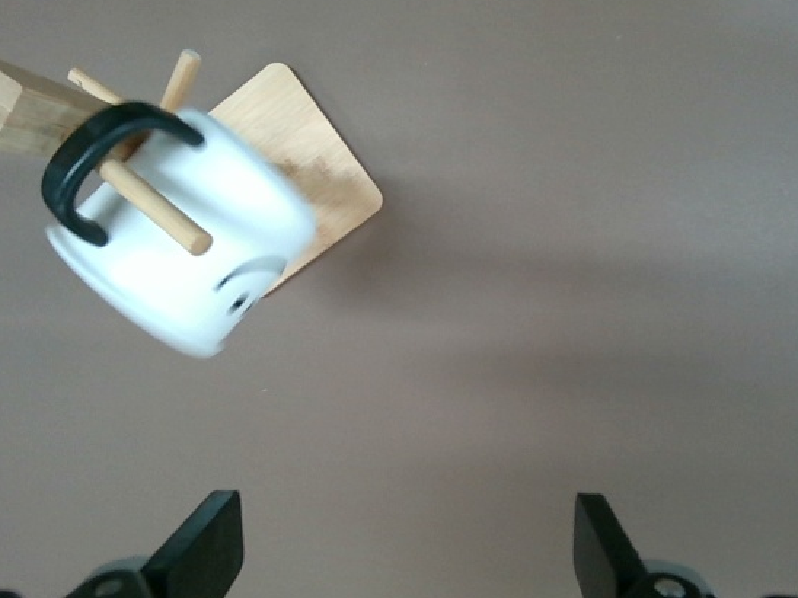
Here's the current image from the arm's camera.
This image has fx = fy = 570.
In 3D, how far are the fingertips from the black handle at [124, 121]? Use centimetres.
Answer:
~18 centimetres
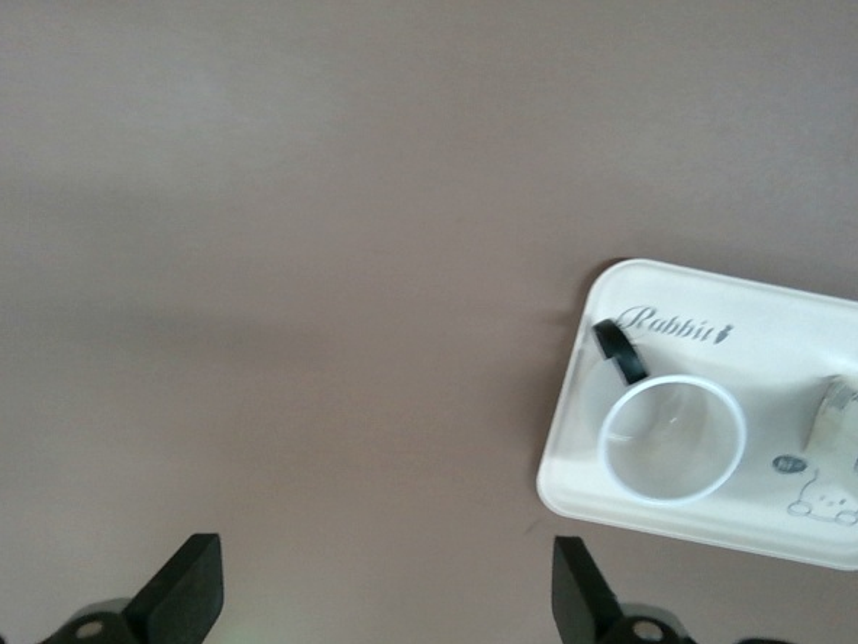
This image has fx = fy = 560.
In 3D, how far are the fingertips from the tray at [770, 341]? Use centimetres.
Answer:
~39 centimetres
